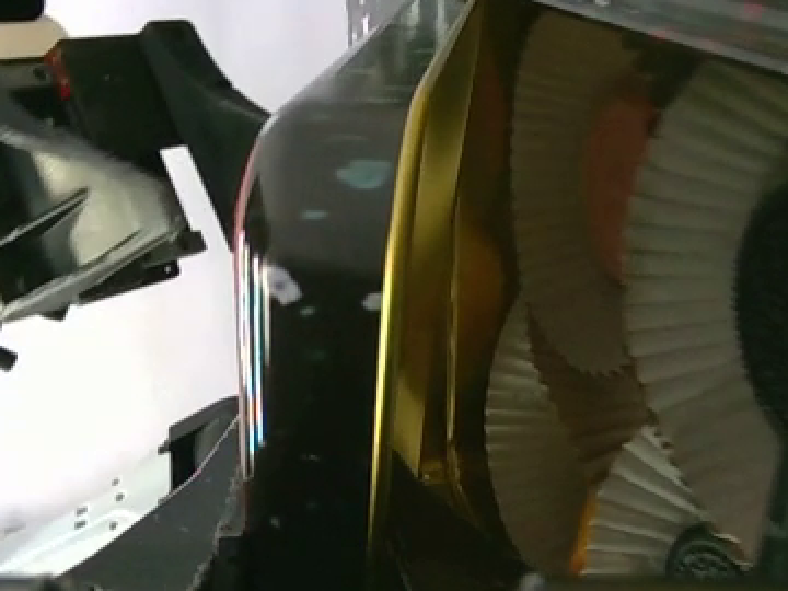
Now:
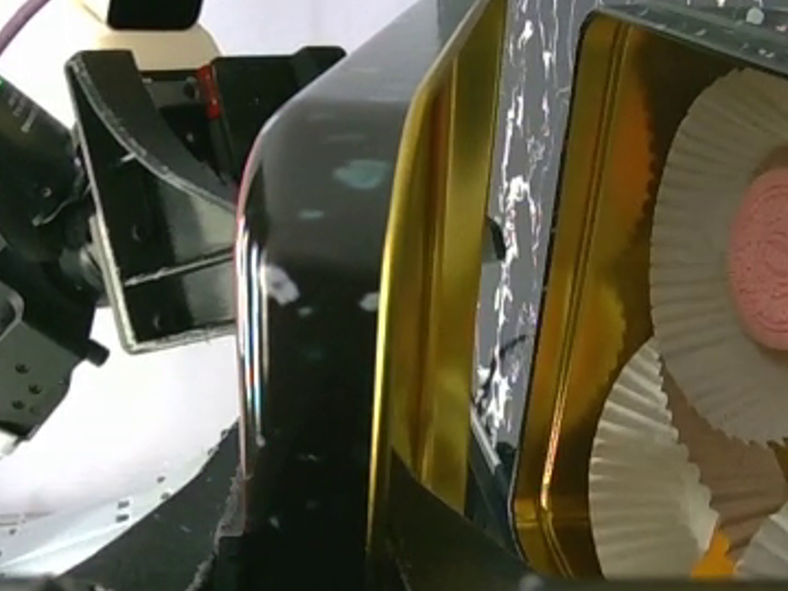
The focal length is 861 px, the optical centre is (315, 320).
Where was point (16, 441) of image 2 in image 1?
out of view
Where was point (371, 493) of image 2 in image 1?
on the gripper
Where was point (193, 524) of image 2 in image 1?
on the gripper
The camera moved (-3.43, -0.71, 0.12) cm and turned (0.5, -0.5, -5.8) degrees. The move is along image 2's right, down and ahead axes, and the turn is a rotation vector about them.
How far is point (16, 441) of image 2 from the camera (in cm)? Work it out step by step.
Match in image 1: out of view, so can't triangulate
Estimated depth ≈ 43.2 cm
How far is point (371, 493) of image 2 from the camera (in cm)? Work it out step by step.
Match in image 1: it moves with the camera, so can't triangulate
Estimated depth ≈ 8.7 cm
